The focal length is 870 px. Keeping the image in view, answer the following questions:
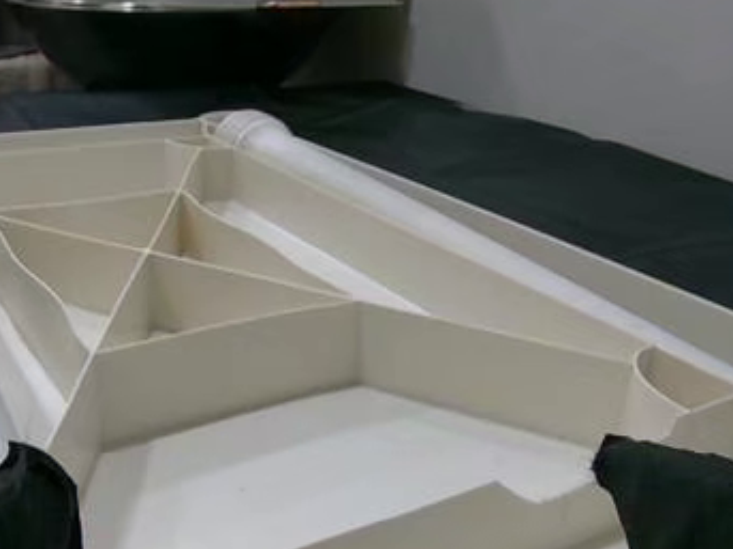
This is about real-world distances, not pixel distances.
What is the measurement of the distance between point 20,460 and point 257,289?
22.1cm

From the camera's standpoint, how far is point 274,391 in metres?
0.288

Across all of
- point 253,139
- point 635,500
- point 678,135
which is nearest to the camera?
point 635,500

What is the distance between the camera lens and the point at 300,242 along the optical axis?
0.468m

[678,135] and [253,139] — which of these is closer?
[253,139]

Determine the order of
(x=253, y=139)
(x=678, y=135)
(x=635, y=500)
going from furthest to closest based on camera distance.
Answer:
(x=678, y=135)
(x=253, y=139)
(x=635, y=500)

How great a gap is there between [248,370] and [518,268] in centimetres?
12.6

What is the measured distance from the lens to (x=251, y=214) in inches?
20.20

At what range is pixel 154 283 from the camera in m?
0.331

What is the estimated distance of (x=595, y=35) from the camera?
0.798 metres

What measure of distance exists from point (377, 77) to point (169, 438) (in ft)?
2.673

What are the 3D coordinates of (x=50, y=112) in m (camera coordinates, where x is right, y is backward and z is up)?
(-0.282, -0.765, 0.144)

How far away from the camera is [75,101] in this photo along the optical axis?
31.81 inches

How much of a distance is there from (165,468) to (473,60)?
737 mm

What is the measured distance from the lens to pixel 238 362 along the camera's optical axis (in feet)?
0.901

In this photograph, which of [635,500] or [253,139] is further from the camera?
[253,139]

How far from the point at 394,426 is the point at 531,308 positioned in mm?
75

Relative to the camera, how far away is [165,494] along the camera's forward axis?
23.5cm

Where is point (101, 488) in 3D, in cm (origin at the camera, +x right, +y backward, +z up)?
(-7.4, -23.4, -6.0)

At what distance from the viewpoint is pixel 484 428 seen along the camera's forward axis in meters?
0.286

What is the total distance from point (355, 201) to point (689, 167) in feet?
1.290

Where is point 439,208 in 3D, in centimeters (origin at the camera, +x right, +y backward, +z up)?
(3.5, -43.8, 3.2)
